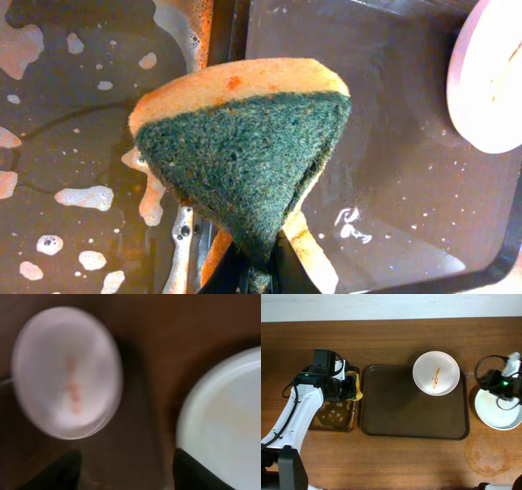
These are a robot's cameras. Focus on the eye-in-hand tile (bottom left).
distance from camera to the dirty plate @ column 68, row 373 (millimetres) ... 278
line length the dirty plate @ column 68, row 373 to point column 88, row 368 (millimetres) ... 40
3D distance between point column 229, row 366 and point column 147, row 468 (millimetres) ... 159
